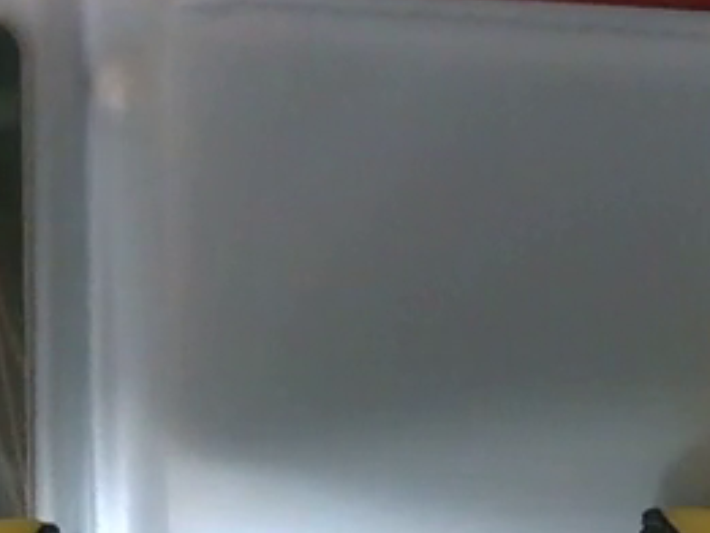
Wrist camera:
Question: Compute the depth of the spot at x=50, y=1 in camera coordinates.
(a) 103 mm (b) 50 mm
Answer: a

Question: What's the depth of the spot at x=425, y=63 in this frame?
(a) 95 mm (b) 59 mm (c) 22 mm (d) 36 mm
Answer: a

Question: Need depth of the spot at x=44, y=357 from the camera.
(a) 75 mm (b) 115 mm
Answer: b

